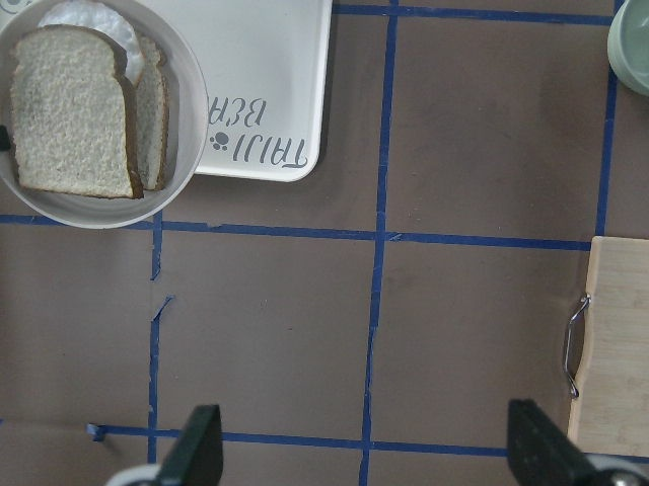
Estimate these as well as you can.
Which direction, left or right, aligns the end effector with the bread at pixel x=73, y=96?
Left.
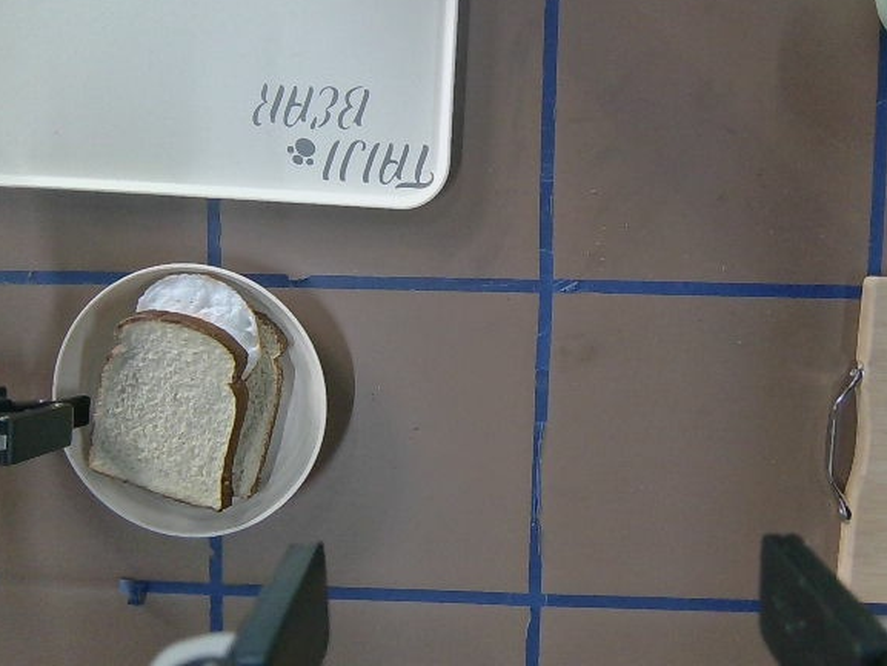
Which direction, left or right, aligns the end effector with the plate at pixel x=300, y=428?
Left.
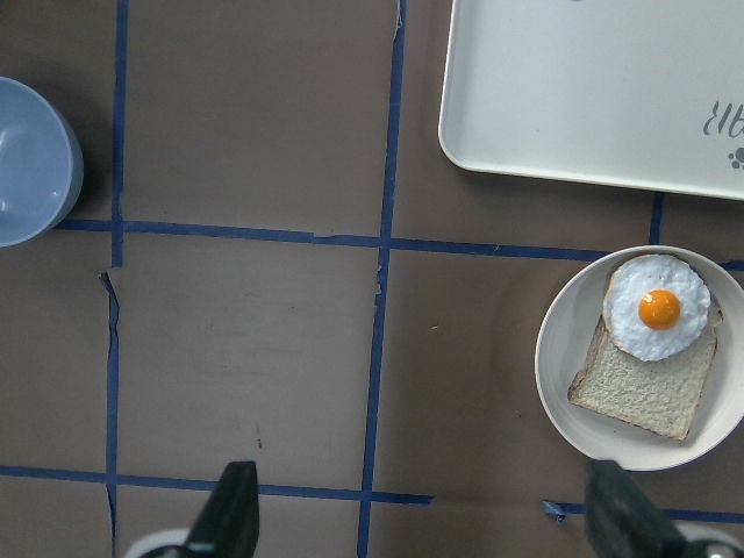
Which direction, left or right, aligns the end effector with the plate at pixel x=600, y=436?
Right.
